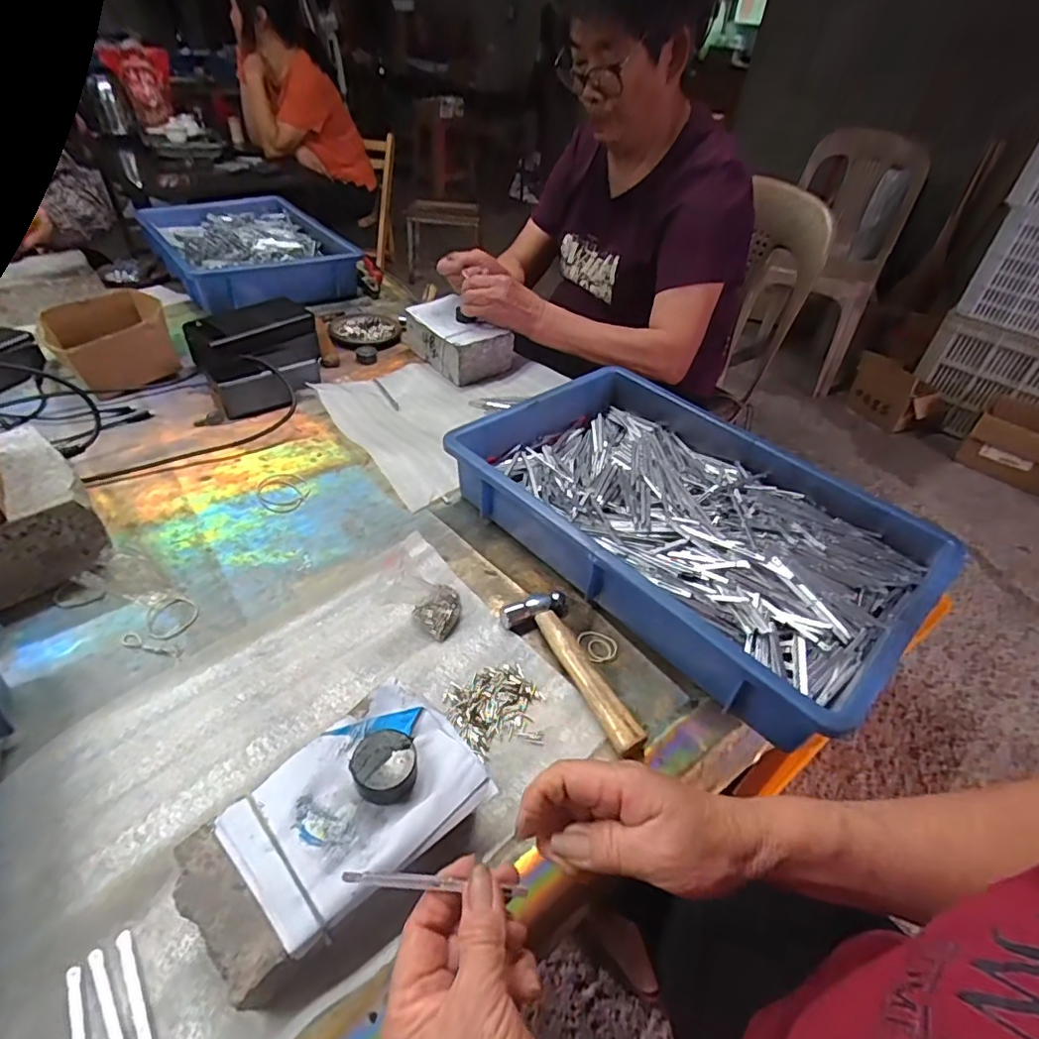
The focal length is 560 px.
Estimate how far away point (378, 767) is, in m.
0.33
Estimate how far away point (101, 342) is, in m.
0.69
